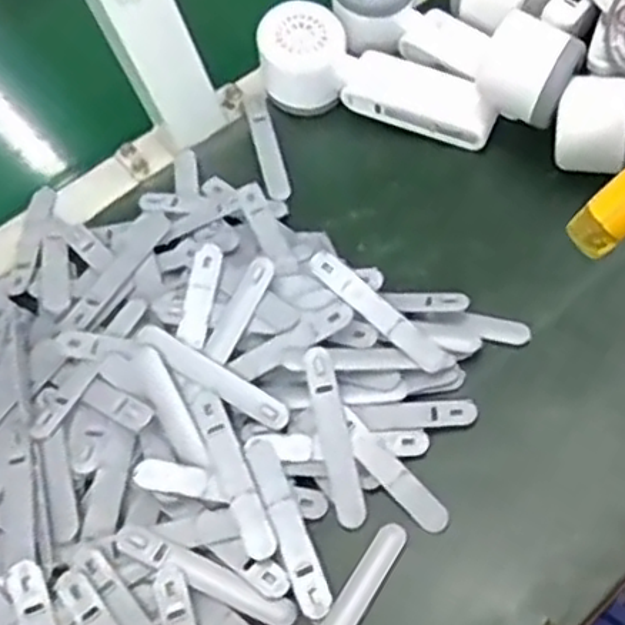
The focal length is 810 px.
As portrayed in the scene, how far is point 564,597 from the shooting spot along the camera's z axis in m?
0.38

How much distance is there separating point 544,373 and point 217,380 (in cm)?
18.1

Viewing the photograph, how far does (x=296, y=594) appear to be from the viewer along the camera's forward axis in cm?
40.0

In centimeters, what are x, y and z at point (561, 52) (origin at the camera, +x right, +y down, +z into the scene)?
(15.5, -16.3, 49.5)

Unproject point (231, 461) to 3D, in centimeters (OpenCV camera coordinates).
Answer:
(-4.0, 7.8, 43.2)

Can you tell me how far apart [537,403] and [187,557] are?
200 mm

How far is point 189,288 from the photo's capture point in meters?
0.48

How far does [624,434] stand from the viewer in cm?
42.4

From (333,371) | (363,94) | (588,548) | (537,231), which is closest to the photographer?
(588,548)

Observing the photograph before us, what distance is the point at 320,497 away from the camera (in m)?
0.42

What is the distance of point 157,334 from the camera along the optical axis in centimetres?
46.3

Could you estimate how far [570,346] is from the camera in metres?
0.45

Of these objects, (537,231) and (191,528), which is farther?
(537,231)

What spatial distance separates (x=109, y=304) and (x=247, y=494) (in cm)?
15.9

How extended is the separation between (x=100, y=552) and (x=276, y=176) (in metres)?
0.27

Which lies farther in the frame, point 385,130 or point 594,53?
point 385,130

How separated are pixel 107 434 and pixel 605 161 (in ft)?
1.09

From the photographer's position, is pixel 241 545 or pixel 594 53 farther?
pixel 594 53

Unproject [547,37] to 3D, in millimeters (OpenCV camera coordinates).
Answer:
(147, -172, 498)

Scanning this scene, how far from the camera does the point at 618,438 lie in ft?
1.39

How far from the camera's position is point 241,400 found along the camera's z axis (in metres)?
0.45

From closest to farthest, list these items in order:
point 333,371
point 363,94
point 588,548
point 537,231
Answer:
point 588,548 → point 333,371 → point 537,231 → point 363,94

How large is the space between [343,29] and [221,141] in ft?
0.38
